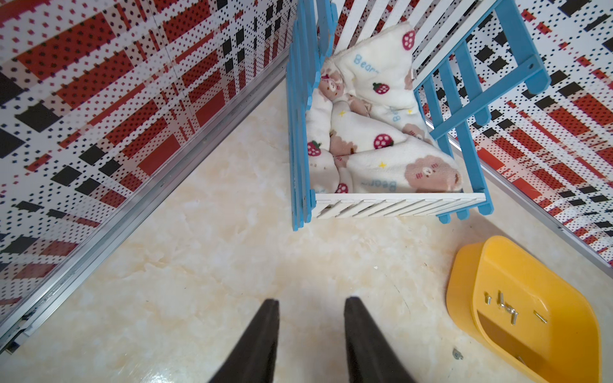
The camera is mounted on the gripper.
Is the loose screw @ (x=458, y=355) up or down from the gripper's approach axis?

Down

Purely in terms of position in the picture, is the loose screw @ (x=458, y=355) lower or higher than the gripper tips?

Lower

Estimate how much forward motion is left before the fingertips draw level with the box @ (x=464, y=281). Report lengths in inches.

7.1 inches

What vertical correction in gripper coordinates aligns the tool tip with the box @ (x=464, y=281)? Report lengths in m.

0.191 metres down

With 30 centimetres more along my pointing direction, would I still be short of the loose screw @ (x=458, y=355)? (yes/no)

No

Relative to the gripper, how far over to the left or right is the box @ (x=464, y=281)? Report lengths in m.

0.247 metres to the right

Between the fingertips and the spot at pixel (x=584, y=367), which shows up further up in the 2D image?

The fingertips

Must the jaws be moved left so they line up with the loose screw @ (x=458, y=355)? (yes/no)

No

